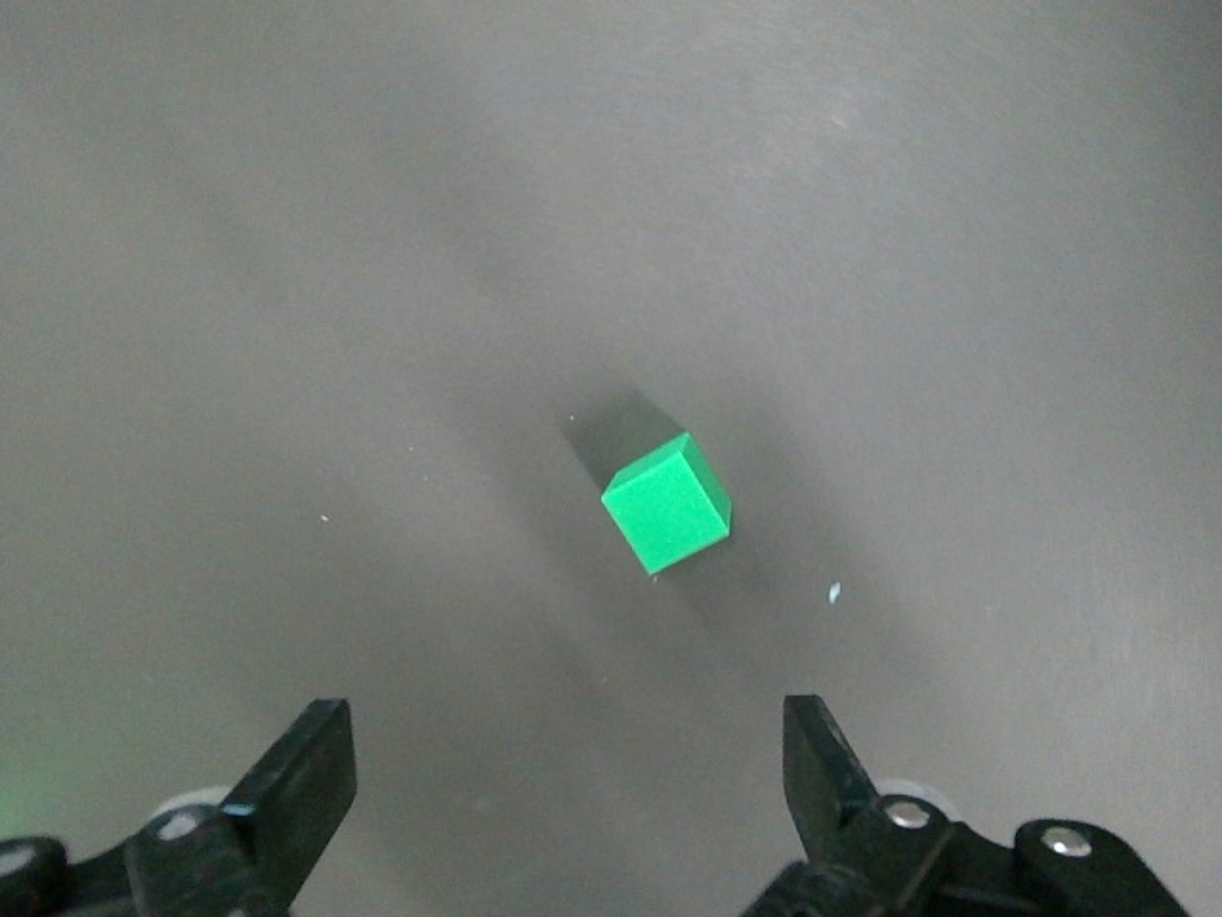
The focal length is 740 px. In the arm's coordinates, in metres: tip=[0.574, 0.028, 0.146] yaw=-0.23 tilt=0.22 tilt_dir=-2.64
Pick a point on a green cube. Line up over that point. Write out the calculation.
Green cube: pixel (669, 501)
Where the gripper would land: (640, 562)
Gap right in the image ≈ 0.011 m
Gap up in the image ≈ 0.023 m
Image right, in the arm's axes = (cos(yaw), sin(yaw)) = (cos(-0.23), sin(-0.23)) = (0.974, -0.228)
Image up, in the arm's axes = (-sin(yaw), cos(yaw)) = (0.228, 0.974)
Move = gap right · image right + gap up · image up = 0.011 · (0.974, -0.228) + 0.023 · (0.228, 0.974) = (0.016, 0.020) m
Goal = tip + move = (0.574, 0.028) + (0.016, 0.020) = (0.590, 0.048) m
Length of the move = √(0.016² + 0.020²) = 0.026 m
Lined up already (within 0.02 m)? 0.026 ≥ 0.02, so no
